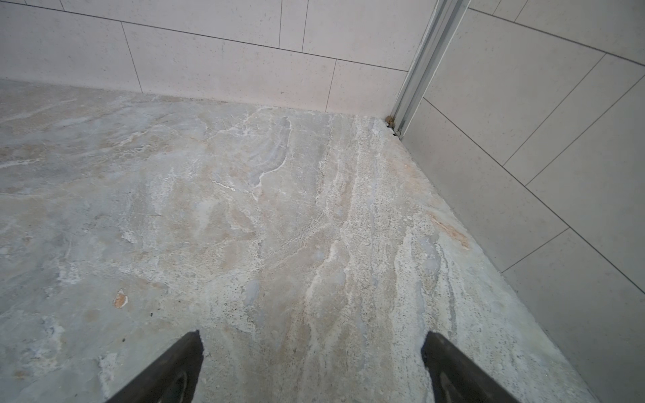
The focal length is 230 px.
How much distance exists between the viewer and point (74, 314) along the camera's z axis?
5.73 inches

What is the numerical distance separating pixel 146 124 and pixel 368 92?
371 millimetres

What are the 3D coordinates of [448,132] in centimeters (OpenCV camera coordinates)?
(22.9, -13.2, 37.6)

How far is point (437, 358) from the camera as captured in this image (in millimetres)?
81

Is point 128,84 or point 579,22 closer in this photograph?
point 579,22

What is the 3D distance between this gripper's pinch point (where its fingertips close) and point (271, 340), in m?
0.075

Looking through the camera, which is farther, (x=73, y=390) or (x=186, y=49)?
(x=186, y=49)

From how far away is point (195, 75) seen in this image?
1.196 ft

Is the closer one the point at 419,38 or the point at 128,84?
the point at 128,84

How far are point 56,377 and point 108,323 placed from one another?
31mm

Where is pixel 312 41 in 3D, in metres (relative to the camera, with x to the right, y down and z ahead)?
(0.002, -0.265, 0.364)

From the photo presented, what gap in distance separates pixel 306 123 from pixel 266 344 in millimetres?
308

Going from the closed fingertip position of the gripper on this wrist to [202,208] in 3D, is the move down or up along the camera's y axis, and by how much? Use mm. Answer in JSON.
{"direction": "up", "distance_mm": 58}

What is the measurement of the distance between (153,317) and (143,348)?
0.70 inches

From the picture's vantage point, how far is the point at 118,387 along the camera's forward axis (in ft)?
0.418

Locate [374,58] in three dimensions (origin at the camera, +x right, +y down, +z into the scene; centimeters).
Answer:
(11.0, -26.1, 39.9)

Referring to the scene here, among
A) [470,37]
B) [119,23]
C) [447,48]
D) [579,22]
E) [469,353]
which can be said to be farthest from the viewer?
[447,48]

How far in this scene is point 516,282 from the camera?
284mm

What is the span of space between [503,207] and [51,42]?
0.641 m

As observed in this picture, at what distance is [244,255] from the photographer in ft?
0.641

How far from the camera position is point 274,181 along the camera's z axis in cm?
26.3

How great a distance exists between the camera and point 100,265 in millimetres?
168

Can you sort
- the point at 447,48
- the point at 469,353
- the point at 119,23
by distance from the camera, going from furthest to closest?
the point at 447,48 → the point at 119,23 → the point at 469,353

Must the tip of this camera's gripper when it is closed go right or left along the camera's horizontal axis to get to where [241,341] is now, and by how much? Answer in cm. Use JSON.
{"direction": "left", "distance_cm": 4.7}

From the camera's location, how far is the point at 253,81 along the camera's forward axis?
1.266 ft

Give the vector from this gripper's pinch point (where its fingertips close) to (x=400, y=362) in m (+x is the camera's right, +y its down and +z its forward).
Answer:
(0.066, 0.048, 0.070)

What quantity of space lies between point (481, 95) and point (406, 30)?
163 mm
